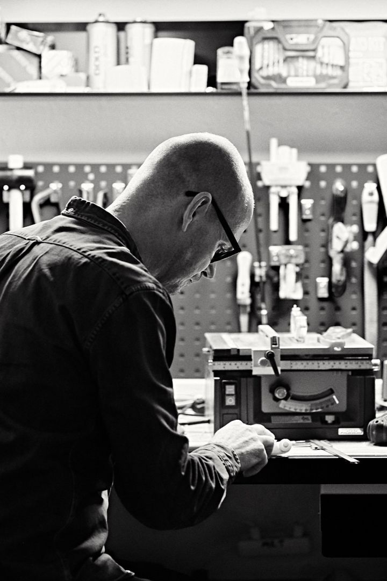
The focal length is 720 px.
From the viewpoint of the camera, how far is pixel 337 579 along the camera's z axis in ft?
5.98

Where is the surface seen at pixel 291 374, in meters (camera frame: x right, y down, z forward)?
(0.26, 0.23, 1.93)

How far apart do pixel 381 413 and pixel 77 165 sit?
149 centimetres

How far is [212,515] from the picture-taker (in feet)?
6.24

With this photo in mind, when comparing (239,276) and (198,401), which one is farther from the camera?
(239,276)

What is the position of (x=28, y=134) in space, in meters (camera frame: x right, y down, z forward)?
(-0.65, -0.62, 2.85)

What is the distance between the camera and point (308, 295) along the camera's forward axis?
2824mm

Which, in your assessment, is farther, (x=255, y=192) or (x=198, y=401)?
(x=255, y=192)

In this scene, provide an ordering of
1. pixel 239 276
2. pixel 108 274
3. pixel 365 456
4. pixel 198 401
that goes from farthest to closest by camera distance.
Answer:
pixel 239 276, pixel 198 401, pixel 365 456, pixel 108 274

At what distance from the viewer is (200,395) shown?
99.0 inches

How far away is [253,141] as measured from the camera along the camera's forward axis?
9.32ft

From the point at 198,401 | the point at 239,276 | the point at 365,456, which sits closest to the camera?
the point at 365,456

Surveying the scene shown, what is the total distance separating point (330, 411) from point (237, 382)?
27 cm

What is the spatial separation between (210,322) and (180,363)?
20 cm

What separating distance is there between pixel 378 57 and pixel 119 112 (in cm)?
99

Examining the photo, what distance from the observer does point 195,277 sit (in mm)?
1450

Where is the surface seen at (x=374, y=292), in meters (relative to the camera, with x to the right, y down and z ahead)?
(0.69, 0.01, 2.76)

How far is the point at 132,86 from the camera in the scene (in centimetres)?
263

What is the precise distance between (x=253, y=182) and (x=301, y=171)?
0.20 meters

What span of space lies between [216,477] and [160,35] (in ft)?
6.92

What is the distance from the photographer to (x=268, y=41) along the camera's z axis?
2.66 metres

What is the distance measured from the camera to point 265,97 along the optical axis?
2.68m

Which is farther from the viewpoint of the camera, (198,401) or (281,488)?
(198,401)
